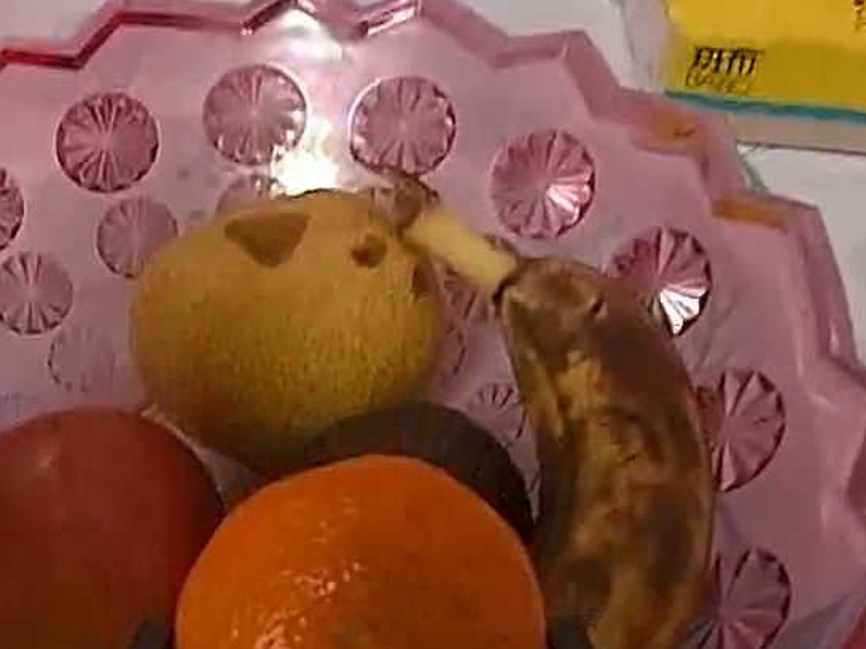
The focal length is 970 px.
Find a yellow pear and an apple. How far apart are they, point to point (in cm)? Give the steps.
Yellow pear: pixel (285, 341), depth ~ 20.4 cm
Apple: pixel (70, 555), depth ~ 16.9 cm
Gap across the image ~ 5.4 cm
Depth gap = 20.4 - 16.9 = 3.5 cm
Distance = sqrt(gap across the image**2 + depth gap**2) = sqrt(5.4**2 + 3.5**2) = 6.4 cm
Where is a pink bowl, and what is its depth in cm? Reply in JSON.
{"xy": [293, 46], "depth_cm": 26.6}
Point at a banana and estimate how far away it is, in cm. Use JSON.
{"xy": [620, 476], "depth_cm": 17.7}
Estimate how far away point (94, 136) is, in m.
0.265
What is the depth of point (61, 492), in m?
0.173
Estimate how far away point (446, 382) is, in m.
0.224
